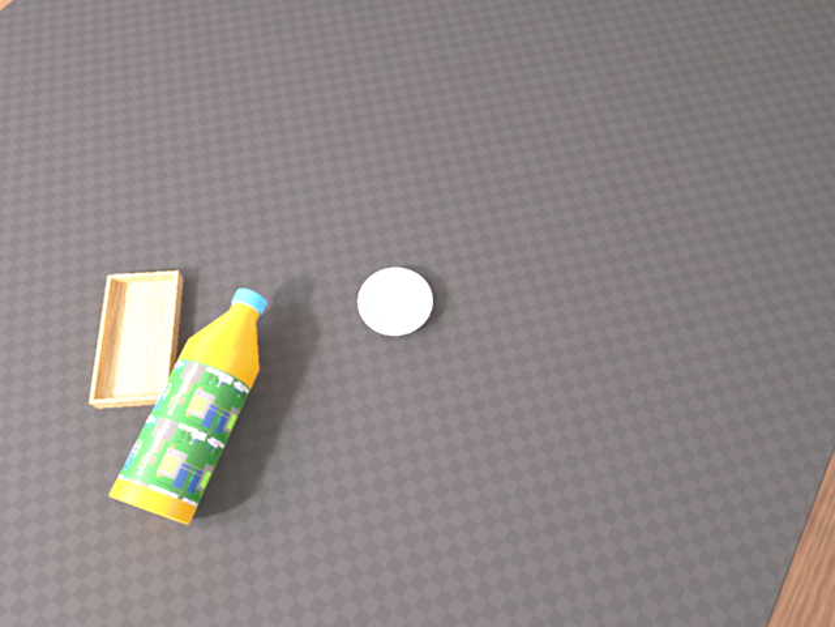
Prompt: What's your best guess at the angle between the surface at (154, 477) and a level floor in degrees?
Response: 10°

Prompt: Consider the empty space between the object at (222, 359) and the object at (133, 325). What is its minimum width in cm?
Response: 1.1 cm

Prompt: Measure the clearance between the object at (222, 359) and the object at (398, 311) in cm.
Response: 8.9 cm

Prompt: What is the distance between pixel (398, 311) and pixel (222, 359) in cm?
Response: 18.0 cm

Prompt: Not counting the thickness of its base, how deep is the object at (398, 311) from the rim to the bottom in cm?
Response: 1.1 cm

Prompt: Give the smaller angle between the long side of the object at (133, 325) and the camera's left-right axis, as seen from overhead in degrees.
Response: 86°

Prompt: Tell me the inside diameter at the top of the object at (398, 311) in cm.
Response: 7.0 cm

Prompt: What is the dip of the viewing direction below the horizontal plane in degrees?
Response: 65°

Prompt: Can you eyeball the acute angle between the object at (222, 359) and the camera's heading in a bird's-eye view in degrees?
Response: 19°

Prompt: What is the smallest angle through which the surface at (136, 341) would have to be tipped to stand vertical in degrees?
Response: 90°

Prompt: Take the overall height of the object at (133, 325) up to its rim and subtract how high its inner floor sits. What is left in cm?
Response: 1.4 cm

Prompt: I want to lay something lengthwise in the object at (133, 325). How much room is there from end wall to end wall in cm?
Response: 12.9 cm

